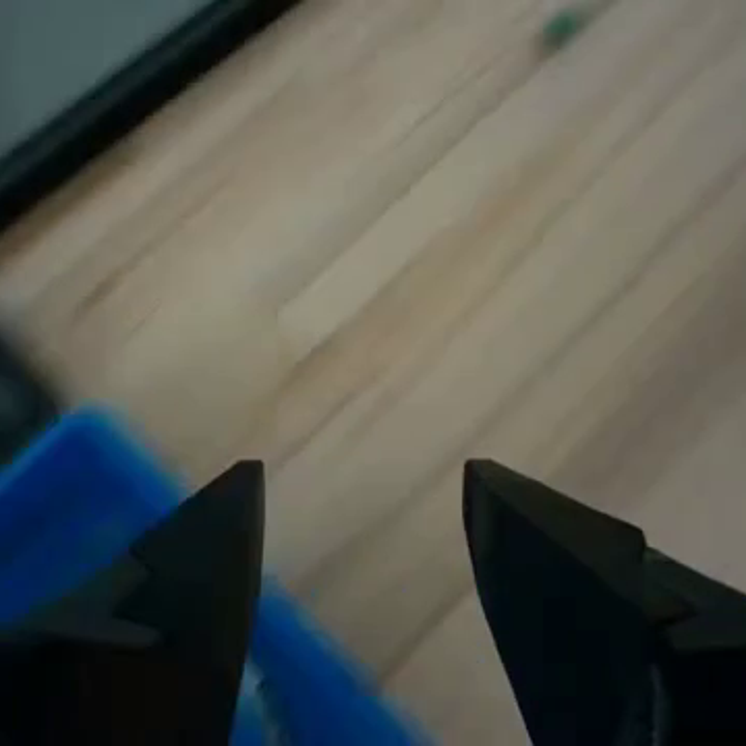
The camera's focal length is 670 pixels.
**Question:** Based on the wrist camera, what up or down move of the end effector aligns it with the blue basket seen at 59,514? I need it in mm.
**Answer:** 50 millimetres down

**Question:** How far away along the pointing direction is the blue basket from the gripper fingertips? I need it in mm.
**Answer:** approximately 75 millimetres

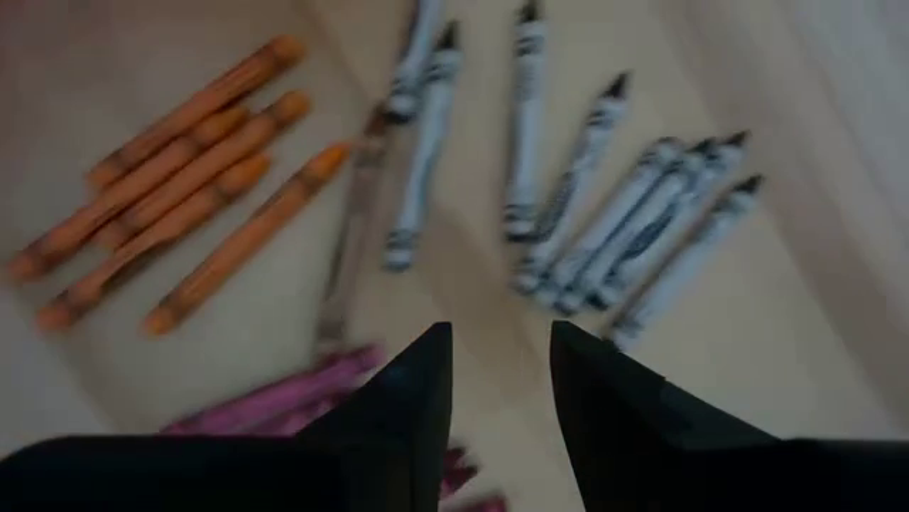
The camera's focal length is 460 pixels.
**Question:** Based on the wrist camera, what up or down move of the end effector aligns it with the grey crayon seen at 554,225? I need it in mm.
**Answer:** 7 millimetres up

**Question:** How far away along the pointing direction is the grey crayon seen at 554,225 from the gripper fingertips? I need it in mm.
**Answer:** approximately 68 millimetres

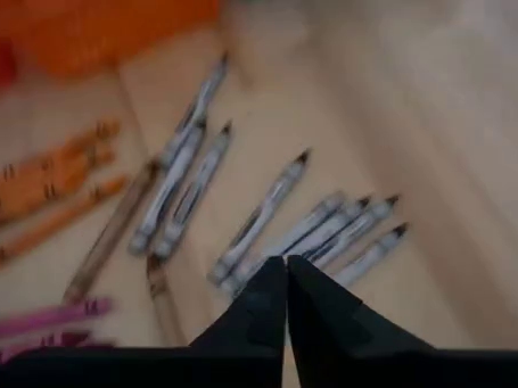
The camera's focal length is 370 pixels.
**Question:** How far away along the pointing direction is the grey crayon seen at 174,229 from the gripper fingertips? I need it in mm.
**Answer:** approximately 92 millimetres

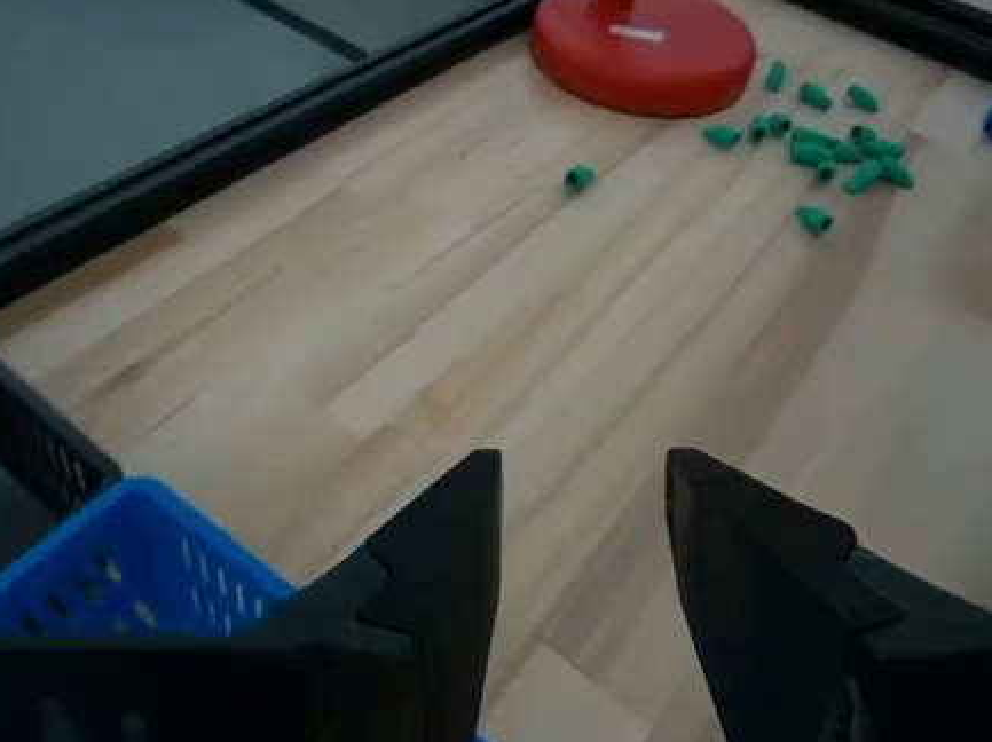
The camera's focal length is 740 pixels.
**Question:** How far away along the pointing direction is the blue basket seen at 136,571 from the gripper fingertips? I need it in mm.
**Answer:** approximately 77 millimetres

